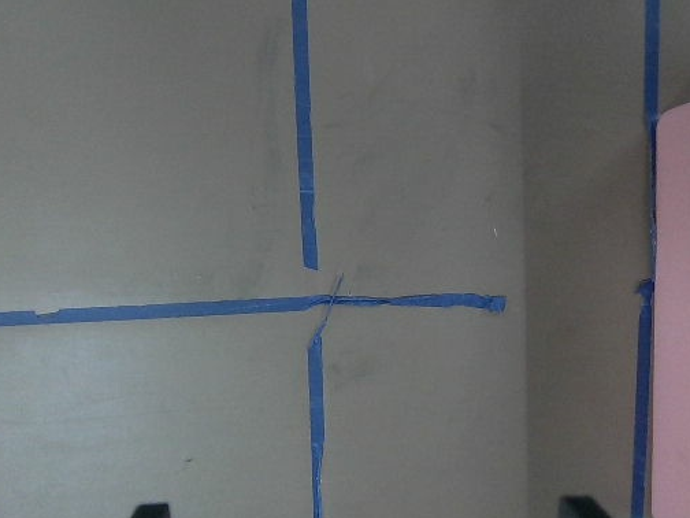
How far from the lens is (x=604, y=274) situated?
45.5 centimetres

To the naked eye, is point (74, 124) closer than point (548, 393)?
Yes

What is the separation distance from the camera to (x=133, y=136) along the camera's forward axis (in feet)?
1.362

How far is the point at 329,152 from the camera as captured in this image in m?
0.428

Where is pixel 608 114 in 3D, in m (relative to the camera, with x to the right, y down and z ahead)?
(0.177, -0.097, 0.443)

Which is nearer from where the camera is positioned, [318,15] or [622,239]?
[318,15]

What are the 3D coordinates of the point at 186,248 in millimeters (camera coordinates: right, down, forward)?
(-107, -7, 426)

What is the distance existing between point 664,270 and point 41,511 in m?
0.466

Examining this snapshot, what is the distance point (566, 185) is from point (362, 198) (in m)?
0.140

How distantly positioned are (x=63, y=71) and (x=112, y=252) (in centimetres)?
12.0

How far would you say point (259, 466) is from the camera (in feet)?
1.466

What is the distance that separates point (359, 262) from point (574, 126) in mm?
171

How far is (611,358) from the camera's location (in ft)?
1.515

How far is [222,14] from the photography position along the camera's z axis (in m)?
0.412

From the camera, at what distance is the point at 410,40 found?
425mm

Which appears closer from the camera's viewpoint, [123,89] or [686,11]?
[123,89]

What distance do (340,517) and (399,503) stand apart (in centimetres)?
4.4

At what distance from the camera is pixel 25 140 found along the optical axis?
0.409 metres

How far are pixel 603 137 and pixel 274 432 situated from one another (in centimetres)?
30.4

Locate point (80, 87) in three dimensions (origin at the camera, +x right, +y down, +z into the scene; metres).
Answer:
(-0.172, -0.111, 0.409)

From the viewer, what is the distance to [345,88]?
0.424 m
